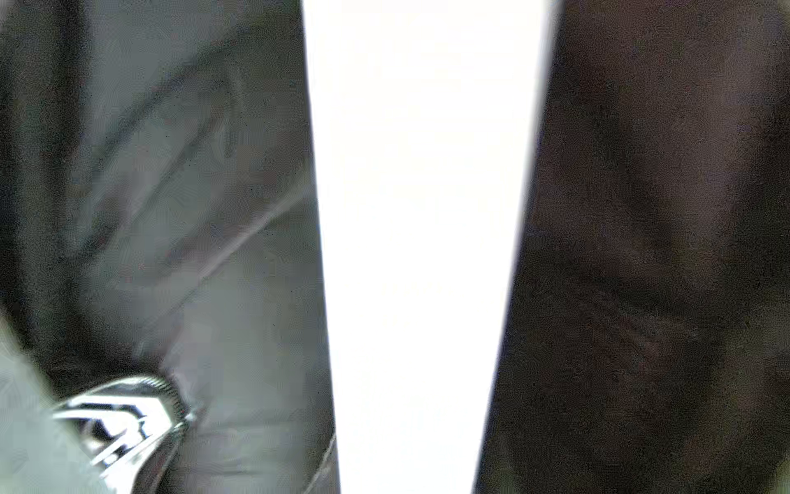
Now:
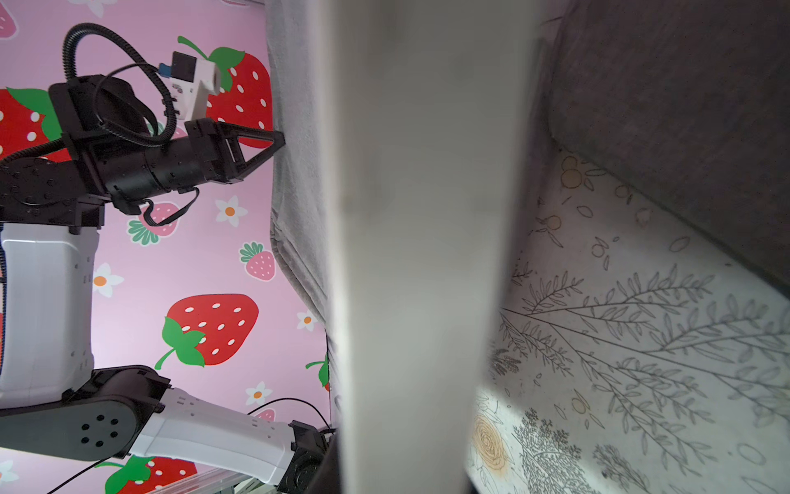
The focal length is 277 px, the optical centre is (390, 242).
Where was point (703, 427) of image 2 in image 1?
out of view
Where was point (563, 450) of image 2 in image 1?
out of view
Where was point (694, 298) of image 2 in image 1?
out of view
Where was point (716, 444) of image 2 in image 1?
out of view
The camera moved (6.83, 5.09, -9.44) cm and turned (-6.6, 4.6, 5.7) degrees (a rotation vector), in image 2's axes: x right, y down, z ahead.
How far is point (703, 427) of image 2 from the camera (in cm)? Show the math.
Match in image 1: out of view, so can't triangulate
Depth ≈ 11.1 cm
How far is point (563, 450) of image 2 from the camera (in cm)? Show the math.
Match in image 1: out of view, so can't triangulate
Depth ≈ 16.5 cm
